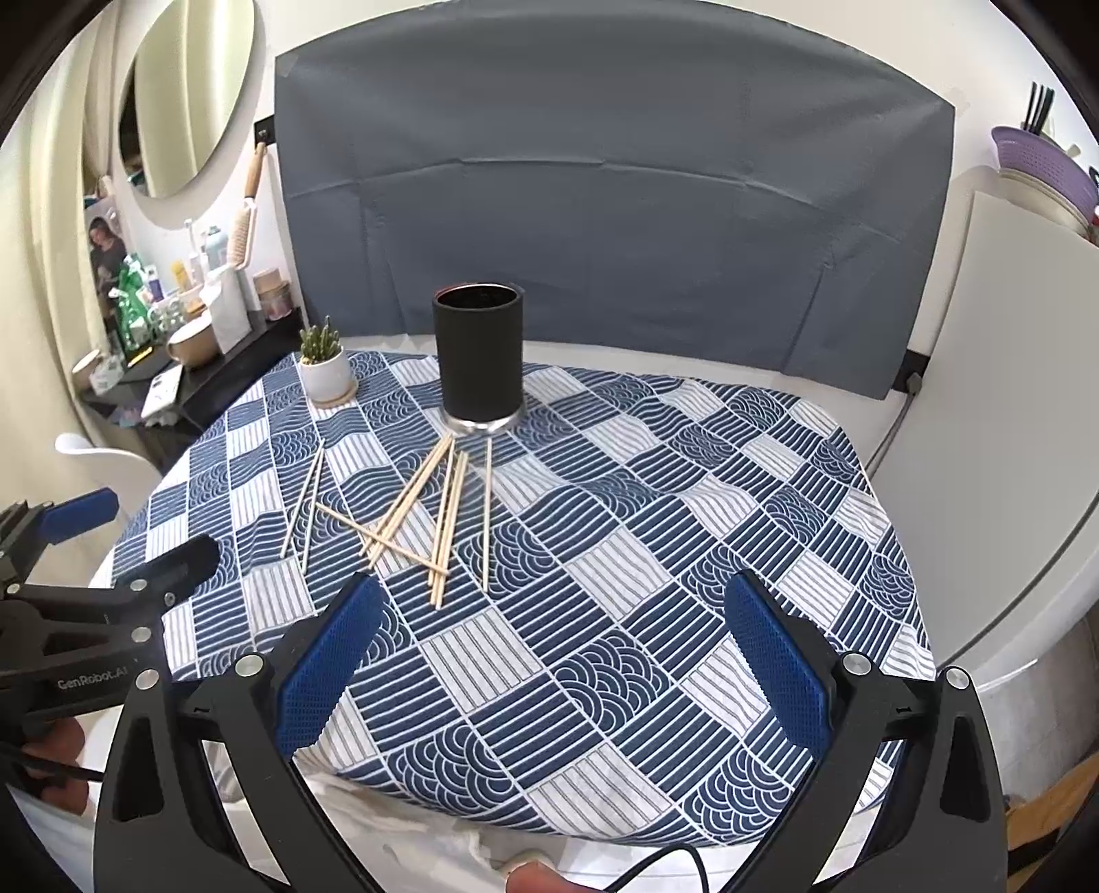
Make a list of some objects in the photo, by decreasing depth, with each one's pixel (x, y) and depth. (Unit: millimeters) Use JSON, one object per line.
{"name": "small potted cactus", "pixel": [327, 377], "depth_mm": 535}
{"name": "black shelf", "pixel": [205, 392], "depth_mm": 521}
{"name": "hair brush", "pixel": [242, 231], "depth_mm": 515}
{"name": "black cylindrical container", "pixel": [479, 327], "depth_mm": 441}
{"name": "wooden chopstick", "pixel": [394, 516], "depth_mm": 411}
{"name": "blue patterned tablecloth", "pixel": [598, 687], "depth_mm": 292}

